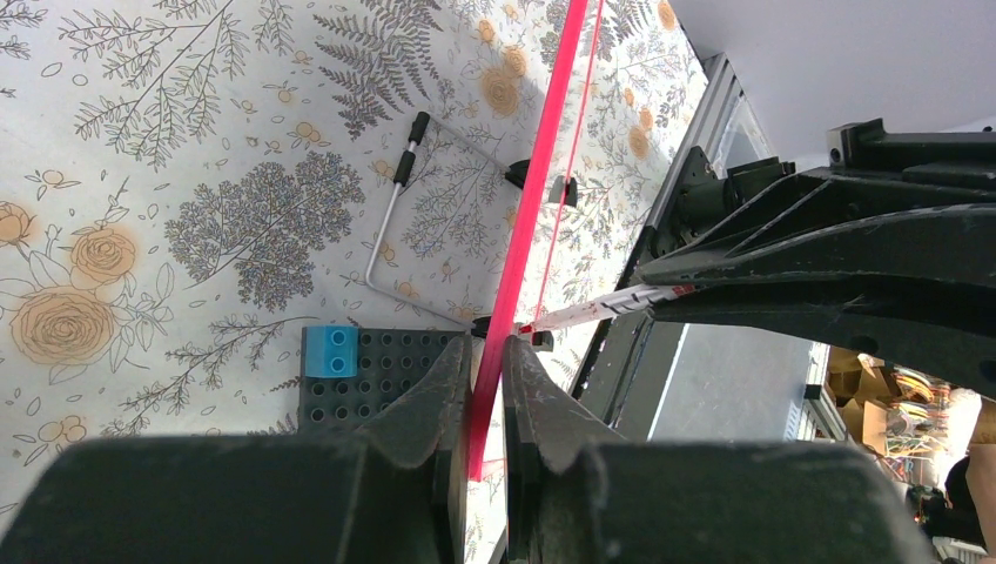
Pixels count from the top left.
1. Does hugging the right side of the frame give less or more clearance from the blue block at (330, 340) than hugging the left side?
more
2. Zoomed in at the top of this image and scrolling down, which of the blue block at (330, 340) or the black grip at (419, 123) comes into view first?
the black grip
